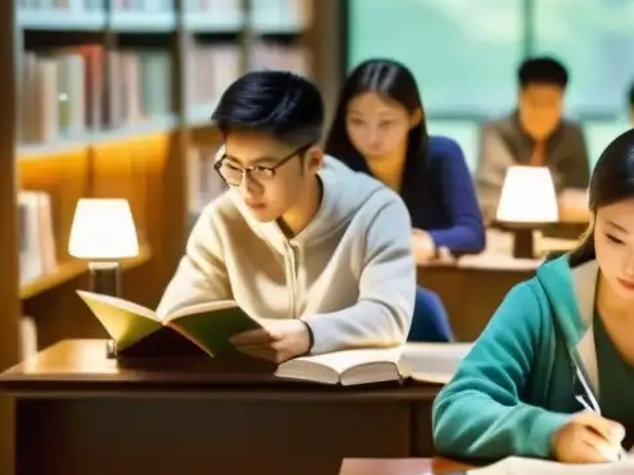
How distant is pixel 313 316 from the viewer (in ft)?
14.2

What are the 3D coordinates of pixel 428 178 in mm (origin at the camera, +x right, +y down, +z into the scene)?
(356, -187, 6356)

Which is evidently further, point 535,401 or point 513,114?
point 513,114

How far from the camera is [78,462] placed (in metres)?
4.24

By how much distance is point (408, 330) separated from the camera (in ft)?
14.8

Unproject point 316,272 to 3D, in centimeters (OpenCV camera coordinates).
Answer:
(0, 8, 449)

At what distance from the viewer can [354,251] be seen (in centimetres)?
445

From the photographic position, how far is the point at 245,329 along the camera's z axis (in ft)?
13.5

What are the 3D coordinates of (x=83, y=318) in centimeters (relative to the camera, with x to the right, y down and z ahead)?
(-77, 27, 670)

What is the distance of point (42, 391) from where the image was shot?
4148 millimetres

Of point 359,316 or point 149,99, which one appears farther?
point 149,99

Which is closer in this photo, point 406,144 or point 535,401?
point 535,401

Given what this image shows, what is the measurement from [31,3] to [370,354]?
87.4 inches

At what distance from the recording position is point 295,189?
4307 millimetres

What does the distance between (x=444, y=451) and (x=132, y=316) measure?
108 centimetres

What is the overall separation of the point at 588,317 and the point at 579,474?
0.50 m

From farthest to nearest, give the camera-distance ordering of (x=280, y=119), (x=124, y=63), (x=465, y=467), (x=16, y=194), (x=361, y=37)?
1. (x=361, y=37)
2. (x=124, y=63)
3. (x=16, y=194)
4. (x=280, y=119)
5. (x=465, y=467)

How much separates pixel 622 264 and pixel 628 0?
34.8ft

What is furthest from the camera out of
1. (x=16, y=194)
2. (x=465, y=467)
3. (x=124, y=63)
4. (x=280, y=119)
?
(x=124, y=63)

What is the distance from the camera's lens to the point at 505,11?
13594mm

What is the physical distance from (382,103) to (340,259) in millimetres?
1493

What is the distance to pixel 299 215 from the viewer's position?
447 centimetres

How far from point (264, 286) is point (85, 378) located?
1.79ft
